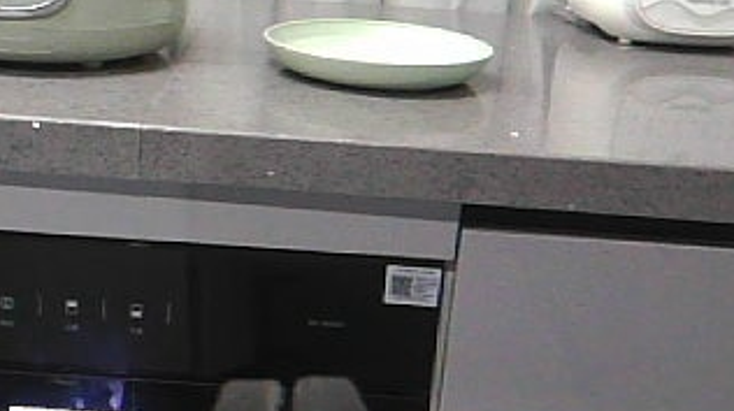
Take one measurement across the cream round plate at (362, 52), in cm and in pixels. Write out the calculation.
Actual size ~ 18.9 cm
Endpoints: (269, 48), (487, 59)
Apparent size = sqrt((487 - 269)**2 + (59 - 48)**2) = 218 px
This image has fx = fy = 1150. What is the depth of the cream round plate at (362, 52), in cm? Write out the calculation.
Depth = focal length * actual size / apparent size = 1150 * 18.9 / 218 = 99.7 cm
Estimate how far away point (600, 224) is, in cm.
81.0
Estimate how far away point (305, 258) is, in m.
0.859
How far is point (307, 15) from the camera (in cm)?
136.6
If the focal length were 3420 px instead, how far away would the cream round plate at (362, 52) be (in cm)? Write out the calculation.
Depth = focal length * actual size / apparent size = 3420 * 18.9 / 218 = 296.5 cm
